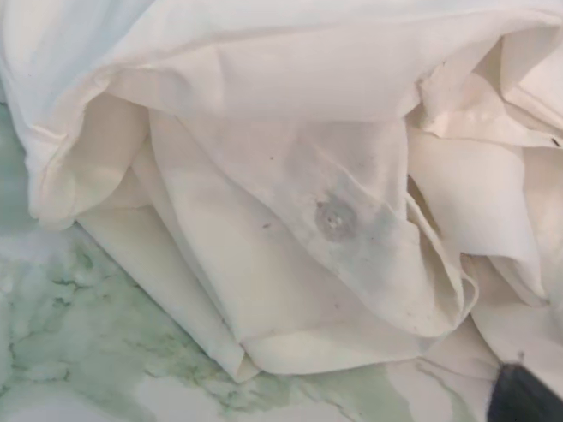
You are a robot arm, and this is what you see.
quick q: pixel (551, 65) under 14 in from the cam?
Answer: yes
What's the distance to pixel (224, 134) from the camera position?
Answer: The distance between the lens and pixel (224, 134) is 7.1 in.
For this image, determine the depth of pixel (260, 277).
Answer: The z-distance from the camera to pixel (260, 277) is 8.1 in.
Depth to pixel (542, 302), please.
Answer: From the look of it, pixel (542, 302) is 7.9 in from the camera.
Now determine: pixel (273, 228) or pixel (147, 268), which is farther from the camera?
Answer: Comparing pixel (273, 228) with pixel (147, 268), the object at greater depth is pixel (147, 268).
